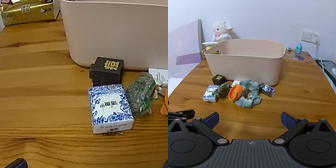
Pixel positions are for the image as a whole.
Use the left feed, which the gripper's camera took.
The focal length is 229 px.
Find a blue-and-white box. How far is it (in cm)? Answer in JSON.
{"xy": [110, 108], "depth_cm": 26.8}
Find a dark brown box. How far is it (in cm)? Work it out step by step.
Location: (107, 70)
Edges: (89, 71), (122, 73)
Size in the image = sqrt((122 - 89)**2 + (73 - 71)**2) = 33 px
Real size ~ 4.5 cm
Distance from the camera = focal length * real size / size in the image = 229 * 4.5 / 33 = 31.2 cm
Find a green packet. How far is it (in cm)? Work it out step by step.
Location: (140, 93)
Edges: (137, 77), (148, 113)
Size in the image = sqrt((148 - 137)**2 + (113 - 77)**2) = 38 px
Real size ~ 4.6 cm
Distance from the camera = focal length * real size / size in the image = 229 * 4.6 / 38 = 27.7 cm
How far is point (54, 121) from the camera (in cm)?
29.0
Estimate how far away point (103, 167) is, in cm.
24.1
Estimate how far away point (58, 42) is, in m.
0.42
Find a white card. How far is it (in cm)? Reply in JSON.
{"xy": [163, 75], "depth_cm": 31.6}
